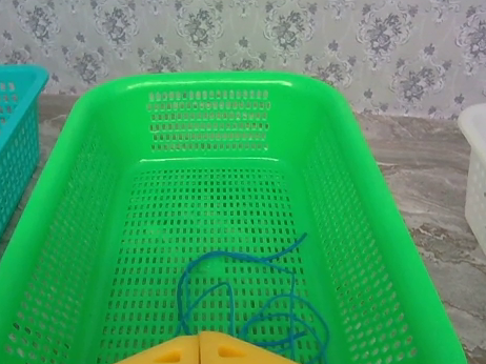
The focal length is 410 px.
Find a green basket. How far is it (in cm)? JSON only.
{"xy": [214, 81], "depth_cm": 43.5}
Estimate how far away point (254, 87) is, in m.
0.436
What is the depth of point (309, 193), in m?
0.411
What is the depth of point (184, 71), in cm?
58.7
